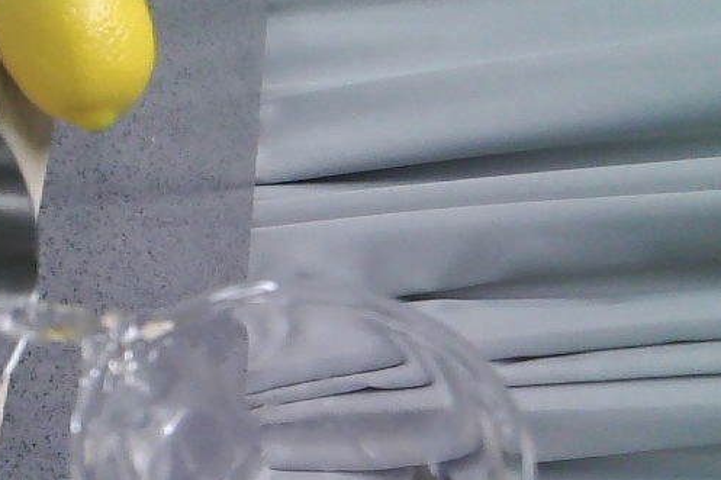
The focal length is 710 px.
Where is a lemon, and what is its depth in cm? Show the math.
Pixel: (81, 54)
Opposite edges: (3, 63), (153, 63)
Apparent span = 153 - 3 = 150 px
Real span ~ 6.0 cm
Distance = focal length * real span / apparent span = 710 * 6.0 / 150 = 28.4 cm
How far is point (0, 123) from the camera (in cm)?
31.5
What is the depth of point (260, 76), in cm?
70.1
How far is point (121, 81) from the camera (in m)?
0.299
